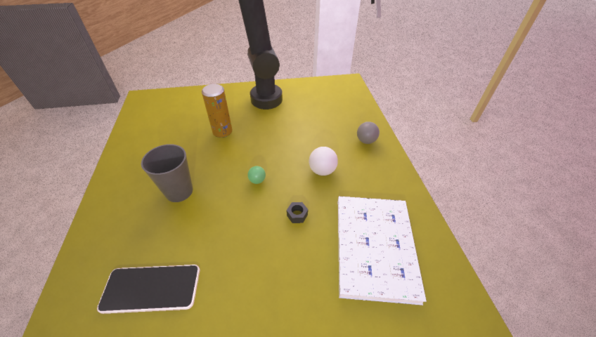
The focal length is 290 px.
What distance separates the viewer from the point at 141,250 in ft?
1.83

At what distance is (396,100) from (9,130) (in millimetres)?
2713

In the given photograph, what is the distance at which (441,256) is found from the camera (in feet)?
1.81

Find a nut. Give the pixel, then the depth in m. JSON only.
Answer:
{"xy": [299, 208], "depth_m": 0.615}

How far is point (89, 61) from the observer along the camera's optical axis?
76.62 inches

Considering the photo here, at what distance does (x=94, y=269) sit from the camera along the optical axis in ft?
1.75

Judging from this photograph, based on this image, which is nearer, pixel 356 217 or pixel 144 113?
pixel 356 217

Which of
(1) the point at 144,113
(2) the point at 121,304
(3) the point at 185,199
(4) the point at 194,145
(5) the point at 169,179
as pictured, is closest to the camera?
(2) the point at 121,304

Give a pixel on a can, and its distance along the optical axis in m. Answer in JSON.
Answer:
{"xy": [217, 110], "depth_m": 0.715}

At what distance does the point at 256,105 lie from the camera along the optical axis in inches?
34.01

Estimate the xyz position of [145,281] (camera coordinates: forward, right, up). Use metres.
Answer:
(0.510, -0.266, -0.197)

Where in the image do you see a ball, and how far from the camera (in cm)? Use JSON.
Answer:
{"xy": [367, 133], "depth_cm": 72.8}

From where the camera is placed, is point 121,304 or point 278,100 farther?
point 278,100

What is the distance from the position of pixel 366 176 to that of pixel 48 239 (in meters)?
1.58

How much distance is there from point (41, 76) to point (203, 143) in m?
1.99

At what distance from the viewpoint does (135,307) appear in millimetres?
480

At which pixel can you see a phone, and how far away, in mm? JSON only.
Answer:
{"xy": [150, 289], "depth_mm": 501}

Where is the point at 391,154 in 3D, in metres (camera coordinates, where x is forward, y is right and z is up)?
(0.741, 0.237, 0.035)

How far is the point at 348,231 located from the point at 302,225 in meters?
0.09

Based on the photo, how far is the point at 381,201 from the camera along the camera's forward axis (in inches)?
24.31

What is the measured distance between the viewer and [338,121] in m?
0.83
